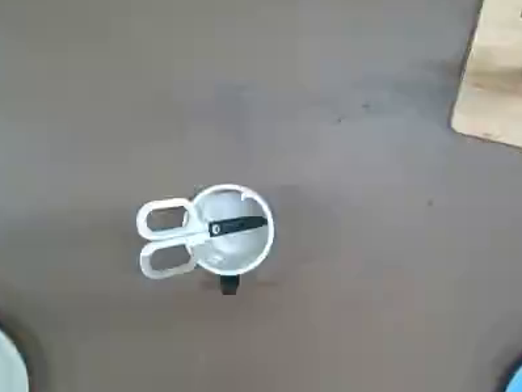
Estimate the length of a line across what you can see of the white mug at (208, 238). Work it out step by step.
Physical size ~ 13.0 cm
Edges: (144, 238), (273, 238)
Apparent size = 273 - 144 = 129 px
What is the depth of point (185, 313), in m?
0.634
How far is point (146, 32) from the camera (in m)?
0.575
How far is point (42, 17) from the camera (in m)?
0.573
